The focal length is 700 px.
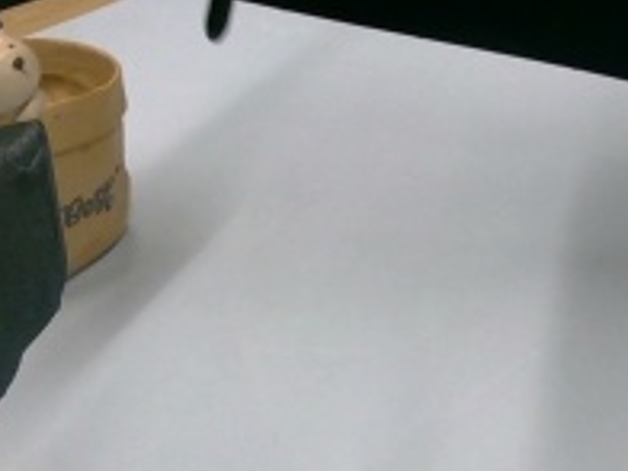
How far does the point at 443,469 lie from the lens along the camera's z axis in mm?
227

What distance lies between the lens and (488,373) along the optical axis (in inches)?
10.36

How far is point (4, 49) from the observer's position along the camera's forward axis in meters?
0.221

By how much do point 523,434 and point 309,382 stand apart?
7.6 centimetres

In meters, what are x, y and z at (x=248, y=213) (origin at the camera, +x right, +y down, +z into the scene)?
(-0.032, -0.011, 0.340)

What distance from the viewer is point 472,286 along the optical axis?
305 millimetres

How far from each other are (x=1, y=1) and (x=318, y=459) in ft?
4.567

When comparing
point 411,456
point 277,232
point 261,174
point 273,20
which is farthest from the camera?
point 273,20

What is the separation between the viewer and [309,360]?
0.262m

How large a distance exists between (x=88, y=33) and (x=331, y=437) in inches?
15.89

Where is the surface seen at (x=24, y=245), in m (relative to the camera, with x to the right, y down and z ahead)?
(-0.033, 0.001, 0.080)

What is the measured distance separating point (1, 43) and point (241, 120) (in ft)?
0.687

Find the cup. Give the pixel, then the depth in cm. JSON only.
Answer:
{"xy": [75, 155], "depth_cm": 25.6}

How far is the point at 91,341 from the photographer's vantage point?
0.857ft

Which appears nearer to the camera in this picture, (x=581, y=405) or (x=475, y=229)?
(x=581, y=405)

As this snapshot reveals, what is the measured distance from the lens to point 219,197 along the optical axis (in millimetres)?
348

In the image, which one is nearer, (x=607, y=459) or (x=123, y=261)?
(x=607, y=459)

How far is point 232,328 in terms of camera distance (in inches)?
10.72
